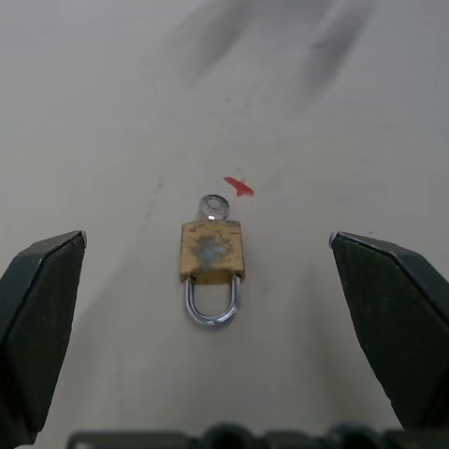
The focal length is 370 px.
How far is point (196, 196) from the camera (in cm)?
14.7
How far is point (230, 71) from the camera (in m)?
0.20
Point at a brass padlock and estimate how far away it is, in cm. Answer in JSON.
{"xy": [211, 256], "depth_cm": 12.5}
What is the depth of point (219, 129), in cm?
17.0
